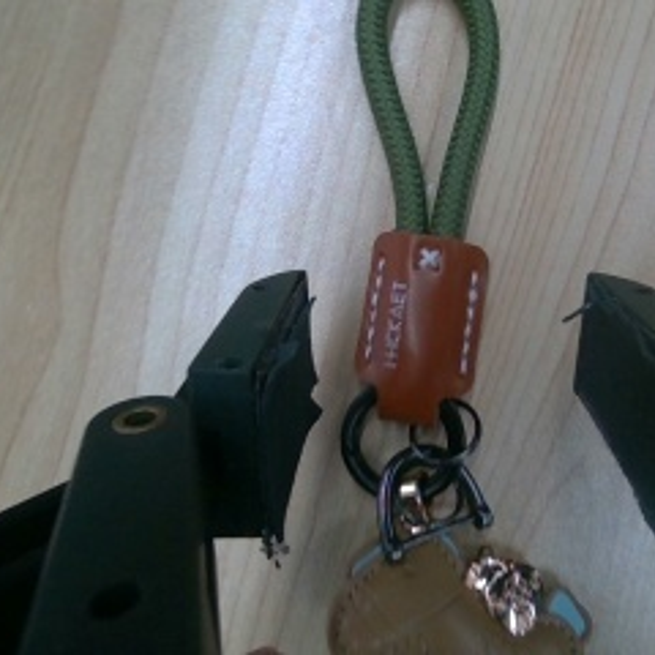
<question>Relative to the keychain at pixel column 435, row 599, is the camera's pointing error a leftward one?</question>
<answer>Yes.</answer>
<question>Facing the lens head-on, would the keychain be off to your right or left?</question>
<answer>Left.</answer>
